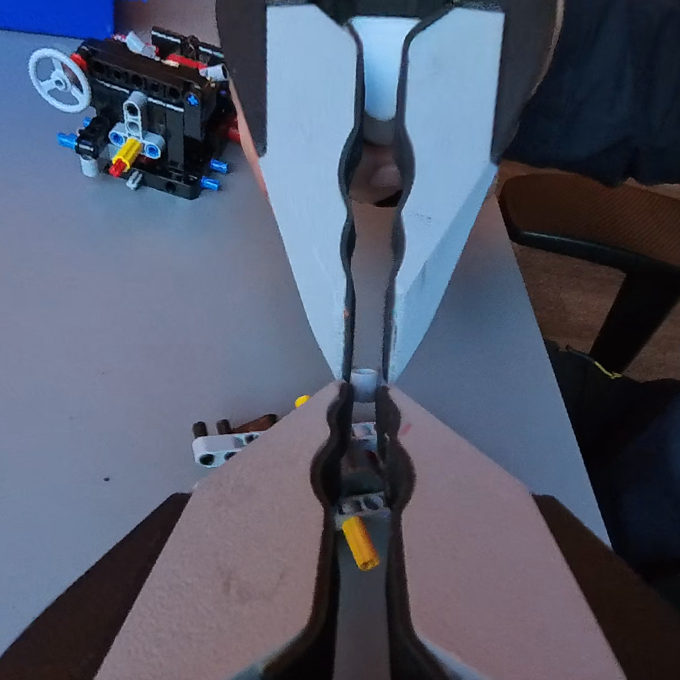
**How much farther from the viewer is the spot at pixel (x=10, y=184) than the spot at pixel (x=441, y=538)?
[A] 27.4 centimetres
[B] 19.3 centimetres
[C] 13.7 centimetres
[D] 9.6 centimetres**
[B]

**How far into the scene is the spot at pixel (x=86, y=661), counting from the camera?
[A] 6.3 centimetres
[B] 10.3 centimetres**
[A]

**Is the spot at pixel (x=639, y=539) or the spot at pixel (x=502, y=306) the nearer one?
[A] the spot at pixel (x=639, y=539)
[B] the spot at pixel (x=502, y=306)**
[A]

